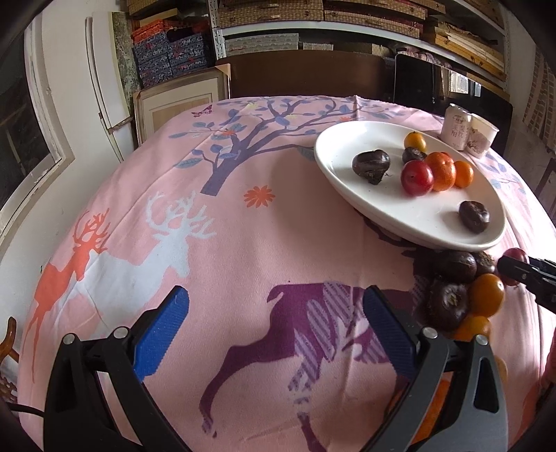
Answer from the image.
### camera to the spot at x=233, y=342 distance pls
[metres]
0.127

### Need depth of the spot at x=426, y=81 from the camera. [metres]
0.678

### Find the distance between the spot at x=272, y=203 and the spot at x=270, y=164. [metres]
0.074

### I need to know if the spot at x=259, y=339 is closer than 0.3 m to the camera.
yes

### From the camera's point of view, how much farther is the spot at x=282, y=52 than the spot at x=272, y=203? [metres]
0.599

